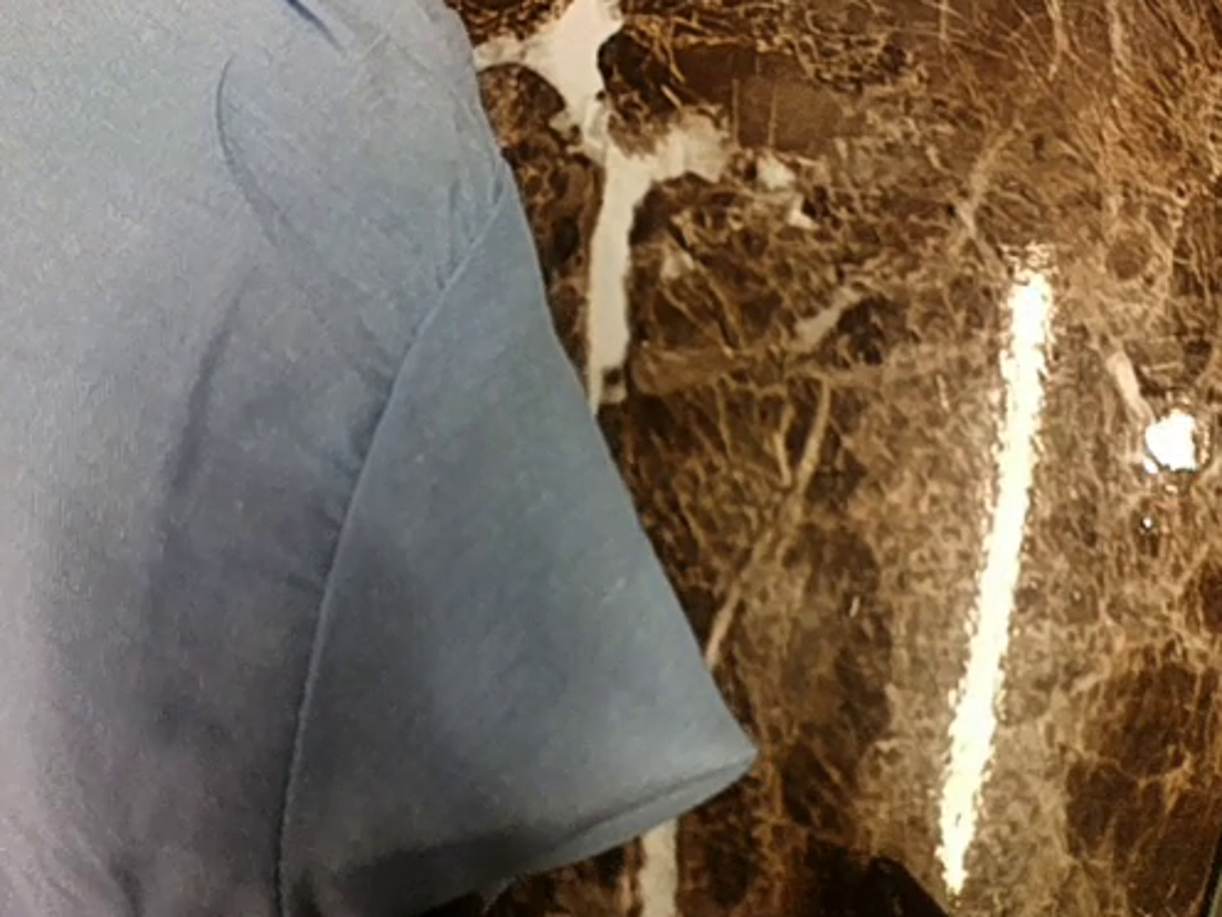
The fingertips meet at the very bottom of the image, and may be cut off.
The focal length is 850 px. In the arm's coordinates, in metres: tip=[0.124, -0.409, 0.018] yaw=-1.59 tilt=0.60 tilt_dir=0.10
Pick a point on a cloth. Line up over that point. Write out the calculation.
Cloth: pixel (287, 637)
Where the gripper would land: (674, 891)
Error right in the picture ~ -0.050 m
Error up in the picture ~ 0.033 m
Picture right, in the arm's axes = (cos(yaw), sin(yaw)) = (cos(-1.59), sin(-1.59)) = (-0.019, -1.000)
Picture up, in the arm's axes = (-sin(yaw), cos(yaw)) = (1.000, -0.019)
Move = error right * picture right + error up * picture up = -0.050 * (-0.019, -1.000) + 0.033 * (1.000, -0.019) = (0.034, 0.049) m
Target = tip + move = (0.124, -0.409) + (0.034, 0.049) = (0.158, -0.360) m
Length of the move = sqrt(0.034**2 + 0.049**2) = 0.060 m
Lined up before moving (within 0.02 m)? 0.060 >= 0.02, so no
